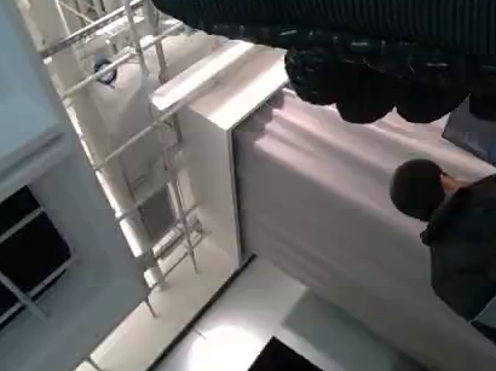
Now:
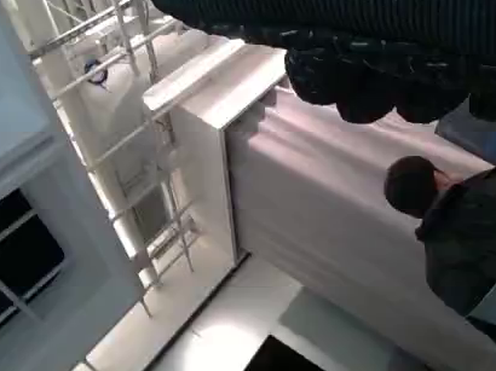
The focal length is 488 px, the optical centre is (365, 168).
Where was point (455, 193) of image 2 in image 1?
[462, 197]
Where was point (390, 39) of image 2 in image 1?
on the gripper
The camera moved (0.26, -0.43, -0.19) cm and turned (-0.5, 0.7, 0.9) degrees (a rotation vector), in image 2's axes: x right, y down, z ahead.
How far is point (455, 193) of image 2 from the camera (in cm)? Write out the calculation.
In image 1: (462, 197)
Lens distortion: small
Corrected for the turn = (462, 197) rotated by (0.5, -0.7, -0.9) degrees = (456, 191)
Shift in y = 191 - 193 = -2 px, too small to triangulate
Depth ≈ 128.0 cm
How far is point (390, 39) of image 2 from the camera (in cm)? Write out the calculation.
In image 1: it moves with the camera, so can't triangulate
Depth ≈ 7.1 cm
